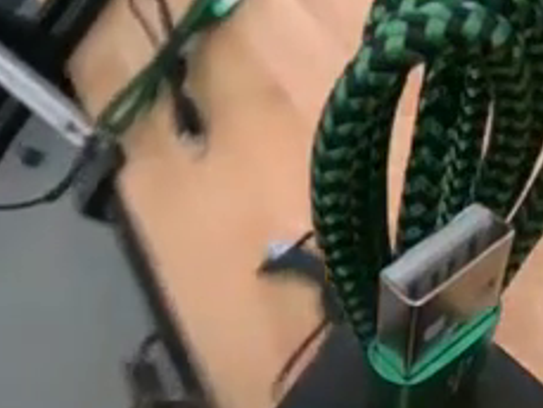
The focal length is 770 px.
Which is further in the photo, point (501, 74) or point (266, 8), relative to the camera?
point (266, 8)

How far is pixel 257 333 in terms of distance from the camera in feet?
1.443

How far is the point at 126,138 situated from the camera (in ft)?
2.002

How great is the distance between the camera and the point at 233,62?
539 mm

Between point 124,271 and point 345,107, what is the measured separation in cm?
49.9

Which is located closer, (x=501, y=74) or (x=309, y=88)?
(x=501, y=74)

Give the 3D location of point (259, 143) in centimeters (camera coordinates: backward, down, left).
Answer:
(-49.0, -3.8, 0.7)

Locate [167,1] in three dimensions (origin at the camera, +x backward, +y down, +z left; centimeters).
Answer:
(-63.0, -16.3, 8.3)

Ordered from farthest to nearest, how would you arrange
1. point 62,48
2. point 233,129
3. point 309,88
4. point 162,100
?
point 62,48 → point 162,100 → point 233,129 → point 309,88

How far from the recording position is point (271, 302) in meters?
0.439

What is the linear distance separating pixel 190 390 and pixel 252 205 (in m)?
0.118

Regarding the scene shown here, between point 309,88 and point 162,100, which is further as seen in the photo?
point 162,100

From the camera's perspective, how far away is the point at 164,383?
0.482 meters

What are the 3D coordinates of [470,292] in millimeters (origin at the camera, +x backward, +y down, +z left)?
(-80, 9, -21)

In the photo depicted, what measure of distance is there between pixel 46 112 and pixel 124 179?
4.51 inches

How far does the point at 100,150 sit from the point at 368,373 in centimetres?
55.4

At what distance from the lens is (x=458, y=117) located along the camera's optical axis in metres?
0.080

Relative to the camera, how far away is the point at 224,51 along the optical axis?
550 millimetres

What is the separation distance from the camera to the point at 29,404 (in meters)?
2.202

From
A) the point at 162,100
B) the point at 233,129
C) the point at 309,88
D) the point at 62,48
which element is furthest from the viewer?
the point at 62,48

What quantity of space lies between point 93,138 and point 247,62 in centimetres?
16.8

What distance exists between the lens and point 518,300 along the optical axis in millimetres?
330
